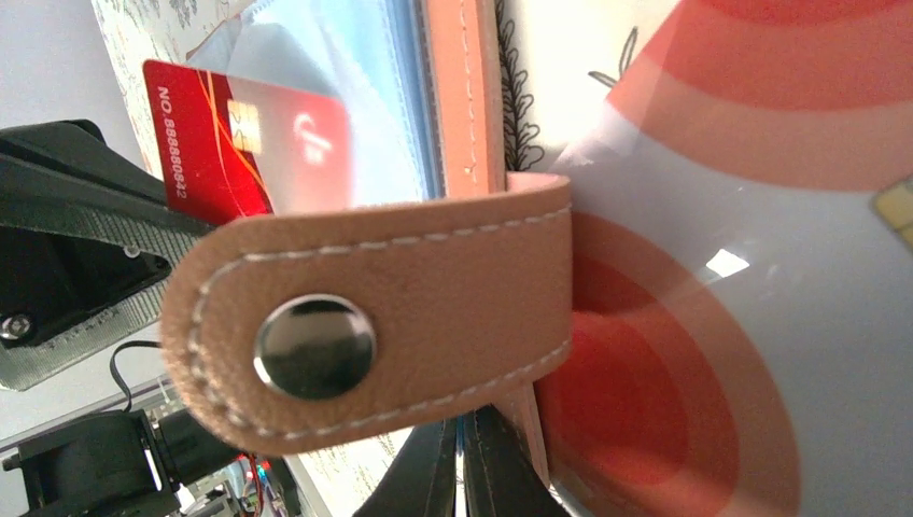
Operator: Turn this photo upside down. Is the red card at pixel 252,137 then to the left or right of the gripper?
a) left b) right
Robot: b
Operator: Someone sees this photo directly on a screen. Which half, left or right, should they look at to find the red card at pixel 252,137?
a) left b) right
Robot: a
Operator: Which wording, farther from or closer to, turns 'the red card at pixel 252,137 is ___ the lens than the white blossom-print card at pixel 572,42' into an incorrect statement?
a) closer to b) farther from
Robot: a
